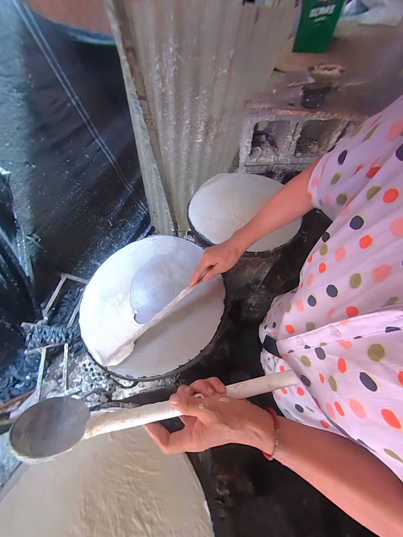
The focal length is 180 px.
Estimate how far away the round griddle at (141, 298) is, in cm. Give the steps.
Endpoints: (80, 307), (224, 307)
Real span ≈ 38.2 cm
Apparent span = 224 - 80 = 144 px
Distance = focal length × real span / apparent span = 180 × 38.2 / 144 = 47.8 cm
